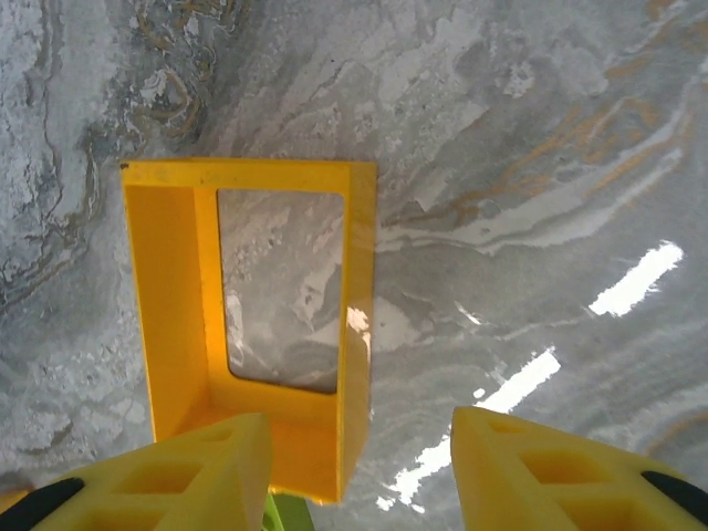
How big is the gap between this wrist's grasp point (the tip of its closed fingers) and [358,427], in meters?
0.05

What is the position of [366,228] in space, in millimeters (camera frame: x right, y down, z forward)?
(3, -11, 123)

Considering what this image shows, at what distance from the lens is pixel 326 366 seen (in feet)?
0.50

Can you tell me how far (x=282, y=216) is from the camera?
0.14 m

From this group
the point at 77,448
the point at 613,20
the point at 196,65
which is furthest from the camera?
the point at 77,448

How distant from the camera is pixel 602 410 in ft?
0.45

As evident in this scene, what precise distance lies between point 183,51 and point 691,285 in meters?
0.17

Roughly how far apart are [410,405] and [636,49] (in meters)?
0.12

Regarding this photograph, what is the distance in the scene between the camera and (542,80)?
11.6 centimetres

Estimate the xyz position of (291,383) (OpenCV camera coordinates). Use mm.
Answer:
(-24, 43, 158)

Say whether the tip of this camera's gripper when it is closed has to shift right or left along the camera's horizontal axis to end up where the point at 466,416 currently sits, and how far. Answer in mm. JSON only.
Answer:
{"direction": "right", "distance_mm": 21}

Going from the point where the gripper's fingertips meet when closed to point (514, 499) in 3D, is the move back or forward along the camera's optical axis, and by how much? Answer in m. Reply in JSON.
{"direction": "back", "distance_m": 0.034}

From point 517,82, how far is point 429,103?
0.02 meters

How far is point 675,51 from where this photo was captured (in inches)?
4.25

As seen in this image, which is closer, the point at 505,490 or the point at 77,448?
the point at 505,490

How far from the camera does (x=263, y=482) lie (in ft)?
0.29

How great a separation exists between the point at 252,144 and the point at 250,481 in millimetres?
99

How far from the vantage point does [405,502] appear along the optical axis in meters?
0.16

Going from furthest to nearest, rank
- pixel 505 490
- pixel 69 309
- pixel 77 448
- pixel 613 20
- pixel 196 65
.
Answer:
pixel 77 448 > pixel 69 309 > pixel 196 65 > pixel 613 20 > pixel 505 490

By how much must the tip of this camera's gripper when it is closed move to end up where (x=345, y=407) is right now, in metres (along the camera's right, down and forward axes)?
(-0.004, 0.004, 0.027)

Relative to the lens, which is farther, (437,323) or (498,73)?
(437,323)

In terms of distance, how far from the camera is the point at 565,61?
4.46 inches

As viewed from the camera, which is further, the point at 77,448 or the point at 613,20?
the point at 77,448

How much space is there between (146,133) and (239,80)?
0.04m

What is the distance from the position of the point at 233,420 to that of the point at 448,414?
0.285 feet

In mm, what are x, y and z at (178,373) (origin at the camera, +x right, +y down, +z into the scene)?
(-60, 36, 145)

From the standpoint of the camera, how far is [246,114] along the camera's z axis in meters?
0.14
